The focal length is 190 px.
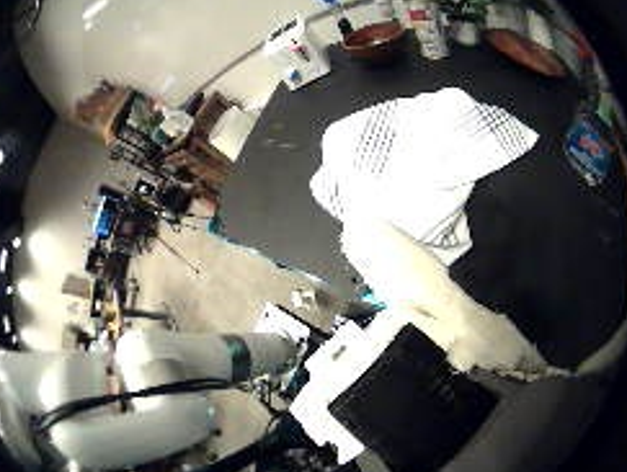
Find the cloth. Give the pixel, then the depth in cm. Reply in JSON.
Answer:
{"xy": [419, 156], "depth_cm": 27.3}

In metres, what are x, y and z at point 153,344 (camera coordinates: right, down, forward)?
(-0.195, 0.139, 0.174)

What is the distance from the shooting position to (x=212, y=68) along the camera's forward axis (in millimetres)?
897

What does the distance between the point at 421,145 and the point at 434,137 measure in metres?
0.027

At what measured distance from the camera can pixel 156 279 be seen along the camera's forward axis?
2.410m

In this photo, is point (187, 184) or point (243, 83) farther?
point (187, 184)

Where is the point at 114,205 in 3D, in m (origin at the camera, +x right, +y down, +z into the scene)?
(-4.136, -0.661, 2.794)

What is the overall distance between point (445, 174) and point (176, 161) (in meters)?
1.700

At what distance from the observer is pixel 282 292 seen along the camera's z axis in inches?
51.36

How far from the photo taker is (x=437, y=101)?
26.5cm

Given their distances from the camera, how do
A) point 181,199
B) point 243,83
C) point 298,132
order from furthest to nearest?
point 181,199, point 243,83, point 298,132

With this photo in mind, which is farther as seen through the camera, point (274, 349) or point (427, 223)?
point (274, 349)

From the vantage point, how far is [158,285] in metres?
2.322

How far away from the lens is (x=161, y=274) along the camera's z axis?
236.3 centimetres

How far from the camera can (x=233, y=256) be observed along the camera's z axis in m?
1.665

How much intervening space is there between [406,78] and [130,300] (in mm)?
4698

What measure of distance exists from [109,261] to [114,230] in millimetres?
875

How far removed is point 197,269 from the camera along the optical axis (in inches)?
74.64
